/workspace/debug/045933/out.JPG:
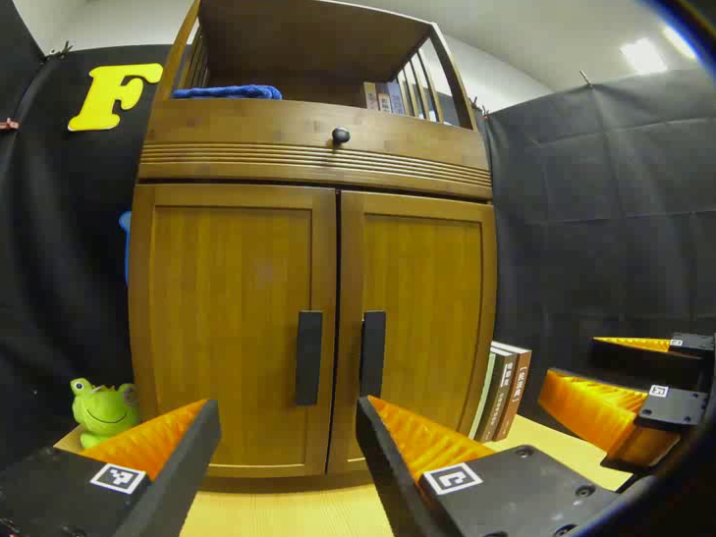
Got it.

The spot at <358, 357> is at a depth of 17.3 in.
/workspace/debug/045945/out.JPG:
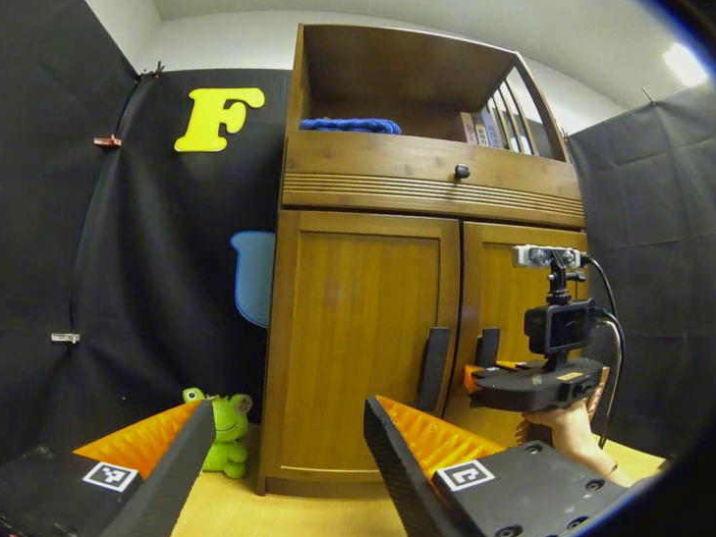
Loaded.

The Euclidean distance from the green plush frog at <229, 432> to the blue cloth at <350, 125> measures 28.1 in.
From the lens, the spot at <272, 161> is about 36.1 in away.
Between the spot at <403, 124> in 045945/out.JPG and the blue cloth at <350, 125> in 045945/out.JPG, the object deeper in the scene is the spot at <403, 124> in 045945/out.JPG.
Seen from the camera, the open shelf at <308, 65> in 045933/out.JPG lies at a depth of 29.2 in.
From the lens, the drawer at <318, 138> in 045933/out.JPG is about 16.6 in away.
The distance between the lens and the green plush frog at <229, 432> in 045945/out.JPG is 19.9 in.
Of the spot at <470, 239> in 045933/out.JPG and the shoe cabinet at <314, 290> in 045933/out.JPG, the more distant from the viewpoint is the spot at <470, 239> in 045933/out.JPG.
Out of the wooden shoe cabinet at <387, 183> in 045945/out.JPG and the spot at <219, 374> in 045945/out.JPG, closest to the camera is the wooden shoe cabinet at <387, 183> in 045945/out.JPG.
